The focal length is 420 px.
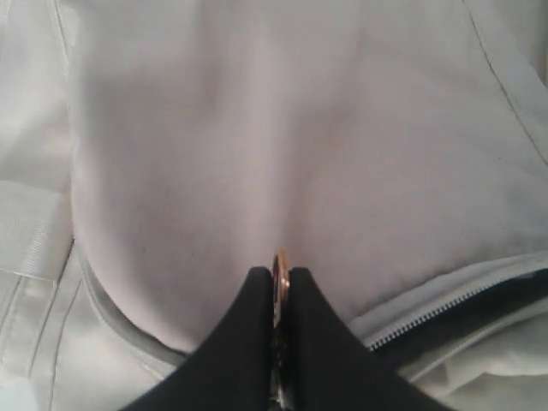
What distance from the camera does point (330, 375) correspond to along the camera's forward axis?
0.068 metres

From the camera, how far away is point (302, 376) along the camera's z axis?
2.79 inches

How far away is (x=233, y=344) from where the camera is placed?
0.257ft

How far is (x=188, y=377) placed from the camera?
6.8 centimetres

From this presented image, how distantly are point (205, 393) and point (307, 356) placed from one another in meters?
0.020

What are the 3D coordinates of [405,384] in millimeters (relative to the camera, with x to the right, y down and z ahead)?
(20, 30, 66)

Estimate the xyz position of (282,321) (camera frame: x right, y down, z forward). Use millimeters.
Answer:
(2, 33, 102)

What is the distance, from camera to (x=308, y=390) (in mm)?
64

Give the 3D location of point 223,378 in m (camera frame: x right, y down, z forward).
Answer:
(-0.008, 0.030, 0.067)

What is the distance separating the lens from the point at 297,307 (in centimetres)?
9.2

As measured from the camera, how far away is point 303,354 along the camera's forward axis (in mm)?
76

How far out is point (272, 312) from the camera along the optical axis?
9.6cm

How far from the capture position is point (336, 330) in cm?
8.3
